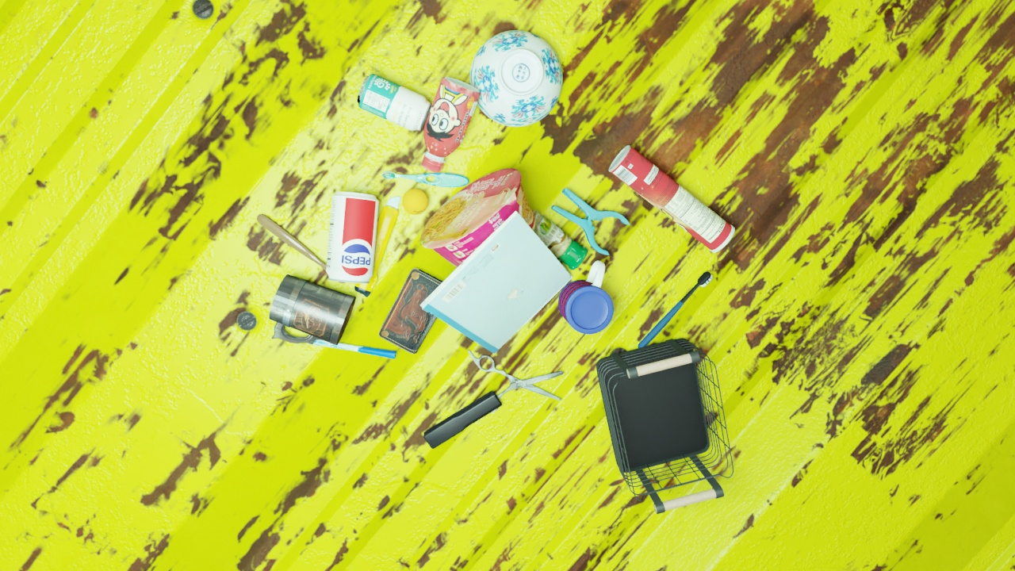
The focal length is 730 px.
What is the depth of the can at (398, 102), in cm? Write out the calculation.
Edge pixels: (360, 89), (426, 116)
Actual size ≈ 10.6 cm
Apparent size = √((426 − 360)² + (116 − 89)²) = 71 px
Depth = focal length × actual size / apparent size = 730 × 10.6 / 71 = 109.0 cm
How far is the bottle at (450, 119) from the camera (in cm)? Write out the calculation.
Edge pixels: (463, 82), (427, 169)
Actual size ≈ 14.2 cm
Apparent size = √((463 − 427)² + (169 − 82)²) = 94 px
Depth = focal length × actual size / apparent size = 730 × 14.2 / 94 = 110.3 cm
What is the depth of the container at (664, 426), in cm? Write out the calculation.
Edge pixels: (650, 344), (684, 505)
Actual size ≈ 26.0 cm
Apparent size = √((684 − 650)² + (505 − 344)²) = 165 px
Depth = focal length × actual size / apparent size = 730 × 26.0 / 165 = 115.0 cm
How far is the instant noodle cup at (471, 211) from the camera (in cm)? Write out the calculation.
Edge pixels: (421, 244), (523, 192)
Actual size ≈ 17.0 cm
Apparent size = √((523 − 421)² + (244 − 192)²) = 114 px
Depth = focal length × actual size / apparent size = 730 × 17.0 / 114 = 108.9 cm
